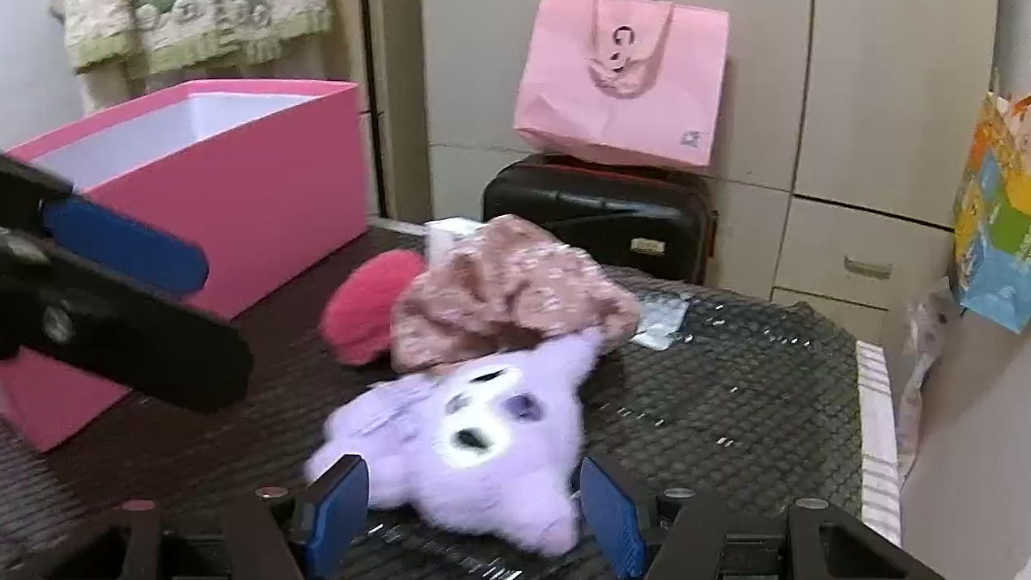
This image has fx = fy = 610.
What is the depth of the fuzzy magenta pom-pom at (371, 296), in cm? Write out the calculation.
True span: about 6.3 cm
Edges: (342, 362), (392, 250)
Apparent span = sqrt((392 - 342)^2 + (362 - 250)^2) = 123 px
Distance = focal length * true span / apparent span = 610 * 6.3 / 123 = 31.2 cm
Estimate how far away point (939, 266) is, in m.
0.873
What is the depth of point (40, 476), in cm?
23.3
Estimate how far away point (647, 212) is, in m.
0.850
